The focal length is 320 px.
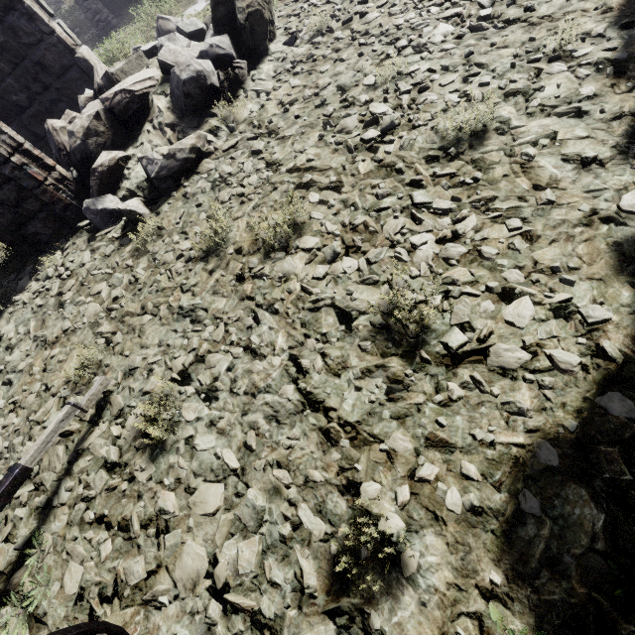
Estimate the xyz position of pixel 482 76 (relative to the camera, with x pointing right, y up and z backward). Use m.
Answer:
(1.42, 2.06, -2.72)

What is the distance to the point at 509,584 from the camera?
52.7 inches

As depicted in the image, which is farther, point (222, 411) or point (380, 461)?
point (222, 411)

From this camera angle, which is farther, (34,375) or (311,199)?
(34,375)

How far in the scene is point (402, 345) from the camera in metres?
1.96

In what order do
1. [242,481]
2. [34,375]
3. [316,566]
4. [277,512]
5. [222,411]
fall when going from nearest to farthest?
[316,566] → [277,512] → [242,481] → [222,411] → [34,375]

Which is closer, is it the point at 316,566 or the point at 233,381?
the point at 316,566

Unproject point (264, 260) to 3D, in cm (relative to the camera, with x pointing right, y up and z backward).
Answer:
(-46, 49, -272)

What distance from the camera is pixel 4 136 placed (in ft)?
11.6

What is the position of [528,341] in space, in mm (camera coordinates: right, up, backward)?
(1131, -130, -1703)

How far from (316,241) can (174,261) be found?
1.54m

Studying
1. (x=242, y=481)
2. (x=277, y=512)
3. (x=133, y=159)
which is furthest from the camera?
(x=133, y=159)

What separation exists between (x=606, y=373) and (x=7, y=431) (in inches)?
181

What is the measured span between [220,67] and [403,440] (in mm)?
4972

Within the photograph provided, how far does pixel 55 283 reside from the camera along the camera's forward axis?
3764mm

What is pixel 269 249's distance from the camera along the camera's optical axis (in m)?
2.75

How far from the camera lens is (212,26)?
4262 millimetres

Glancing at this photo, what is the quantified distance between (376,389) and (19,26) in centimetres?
768

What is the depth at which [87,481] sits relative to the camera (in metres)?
2.38

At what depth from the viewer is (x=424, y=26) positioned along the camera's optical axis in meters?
3.47

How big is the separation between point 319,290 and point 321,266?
20cm

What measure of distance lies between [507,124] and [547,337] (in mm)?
1768

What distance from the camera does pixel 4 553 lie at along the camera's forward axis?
91.4 inches
